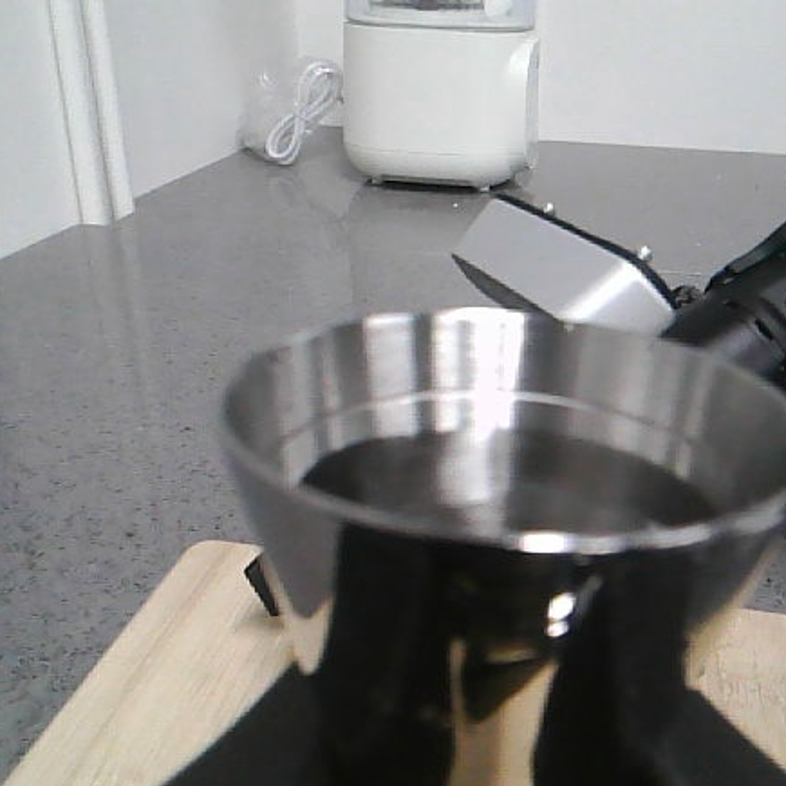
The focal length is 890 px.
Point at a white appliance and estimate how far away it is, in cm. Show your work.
Pixel: (438, 71)
Edge pixels: (344, 94), (537, 94)
Size in the image = 537 - 344 = 193 px
Physical size ~ 20.1 cm
Distance from the camera = focal length * physical size / size in the image = 890 * 20.1 / 193 = 92.7 cm
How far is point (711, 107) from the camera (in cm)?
119.9
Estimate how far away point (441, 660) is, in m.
0.069
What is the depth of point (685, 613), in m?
0.072
